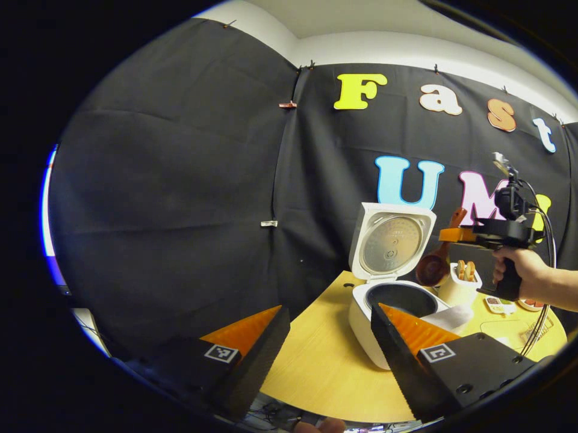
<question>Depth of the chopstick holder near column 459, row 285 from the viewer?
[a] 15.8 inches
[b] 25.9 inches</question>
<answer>[a]</answer>
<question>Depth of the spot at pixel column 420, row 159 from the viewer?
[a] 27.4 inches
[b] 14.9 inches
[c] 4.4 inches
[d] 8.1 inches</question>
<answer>[a]</answer>
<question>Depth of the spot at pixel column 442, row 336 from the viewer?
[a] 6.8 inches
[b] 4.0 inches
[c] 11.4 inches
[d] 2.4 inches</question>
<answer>[d]</answer>
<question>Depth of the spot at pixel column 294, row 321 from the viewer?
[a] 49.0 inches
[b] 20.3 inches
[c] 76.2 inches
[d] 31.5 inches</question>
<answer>[b]</answer>
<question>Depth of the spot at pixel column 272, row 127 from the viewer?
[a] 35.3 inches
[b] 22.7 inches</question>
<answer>[a]</answer>
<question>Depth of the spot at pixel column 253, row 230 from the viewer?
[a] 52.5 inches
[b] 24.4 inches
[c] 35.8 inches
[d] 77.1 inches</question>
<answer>[c]</answer>
